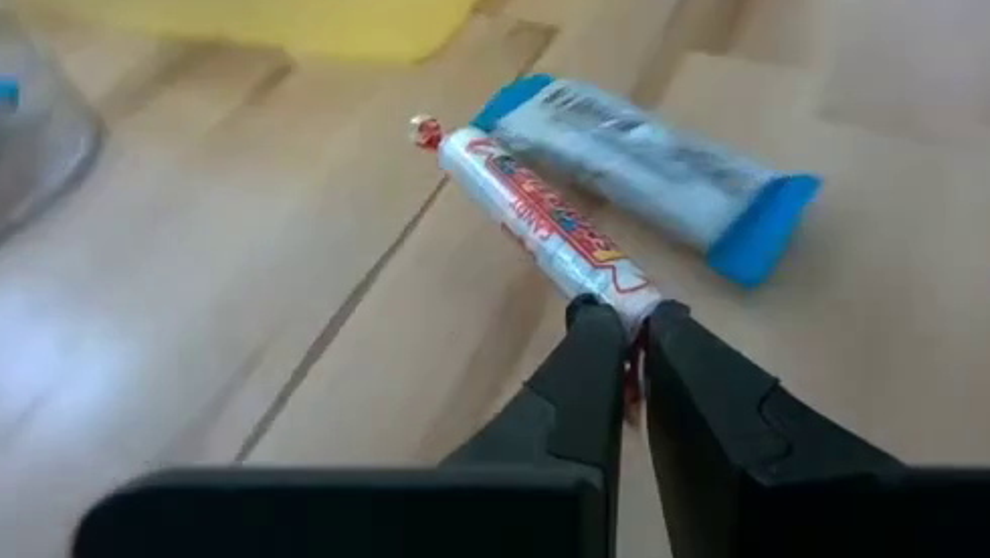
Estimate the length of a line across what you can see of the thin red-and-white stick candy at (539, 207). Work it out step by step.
True size ~ 1.1 cm
Endpoints: (513, 234), (556, 191)
Apparent size = sqrt((556 - 513)**2 + (234 - 191)**2) = 61 px
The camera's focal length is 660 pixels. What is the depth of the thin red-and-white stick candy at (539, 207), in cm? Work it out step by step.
Depth = focal length * true size / apparent size = 660 * 1.1 / 61 = 11.9 cm
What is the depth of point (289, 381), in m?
0.144
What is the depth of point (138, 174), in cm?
19.3
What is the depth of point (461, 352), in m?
0.144
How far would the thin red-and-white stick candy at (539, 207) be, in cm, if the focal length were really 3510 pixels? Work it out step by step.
Depth = focal length * true size / apparent size = 3510 * 1.1 / 61 = 63.3 cm
